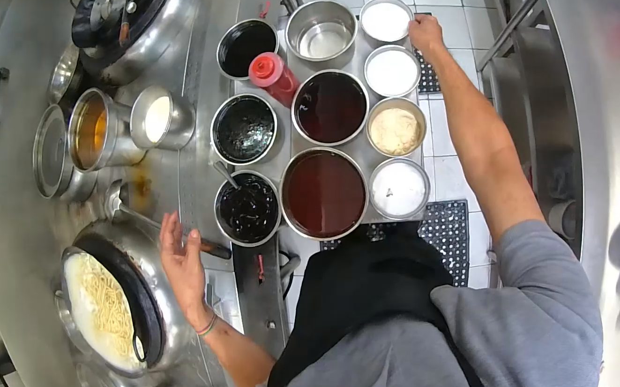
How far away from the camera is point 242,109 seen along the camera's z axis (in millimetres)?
602

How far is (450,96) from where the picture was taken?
1.371 ft

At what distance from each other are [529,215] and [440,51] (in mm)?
337

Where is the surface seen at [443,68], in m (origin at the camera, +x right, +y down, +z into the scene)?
(0.227, -0.213, 0.426)

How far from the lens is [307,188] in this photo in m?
1.344

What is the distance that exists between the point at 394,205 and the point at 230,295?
0.457 metres

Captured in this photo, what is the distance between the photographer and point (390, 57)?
736 millimetres

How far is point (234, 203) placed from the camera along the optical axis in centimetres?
61.1

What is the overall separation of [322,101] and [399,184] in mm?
1019

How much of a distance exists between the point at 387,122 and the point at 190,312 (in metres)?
0.538

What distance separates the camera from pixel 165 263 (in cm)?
40.8

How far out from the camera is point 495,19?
44.10 inches

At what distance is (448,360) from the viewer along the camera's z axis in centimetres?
19.3

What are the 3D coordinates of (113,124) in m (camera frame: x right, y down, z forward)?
(-0.521, -0.160, 0.610)

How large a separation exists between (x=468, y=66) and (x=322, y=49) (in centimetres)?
105.3

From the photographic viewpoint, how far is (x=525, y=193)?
27.4 cm

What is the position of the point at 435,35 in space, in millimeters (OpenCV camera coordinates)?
(232, -299, 450)
